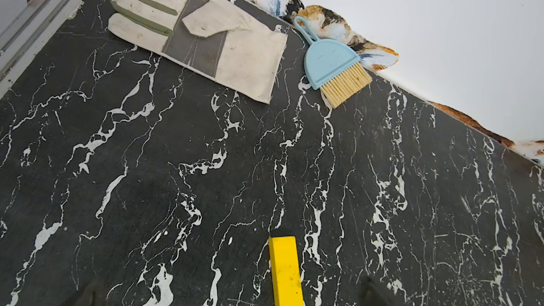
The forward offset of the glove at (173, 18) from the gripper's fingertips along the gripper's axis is 35 cm.
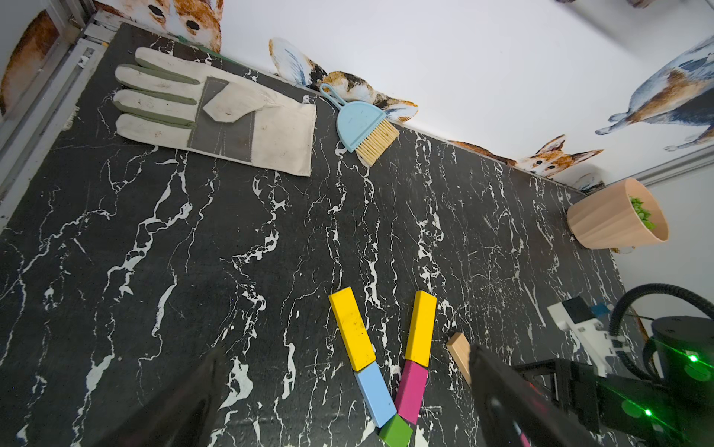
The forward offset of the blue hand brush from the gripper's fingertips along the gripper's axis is 39 cm.
